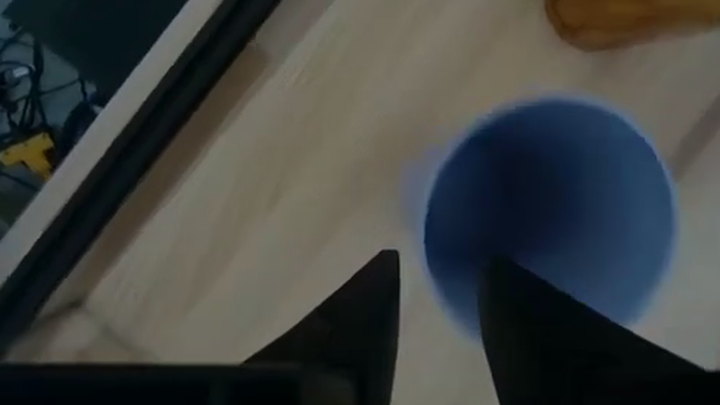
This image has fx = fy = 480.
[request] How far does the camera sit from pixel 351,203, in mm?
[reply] 259 millimeters
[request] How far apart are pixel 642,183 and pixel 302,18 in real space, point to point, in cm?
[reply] 21.4 centimeters
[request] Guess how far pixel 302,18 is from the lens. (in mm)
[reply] 284 millimeters
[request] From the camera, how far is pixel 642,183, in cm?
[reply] 14.0 centimeters
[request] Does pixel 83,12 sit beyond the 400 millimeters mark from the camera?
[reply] yes
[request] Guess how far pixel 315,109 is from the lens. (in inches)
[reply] 10.0 inches
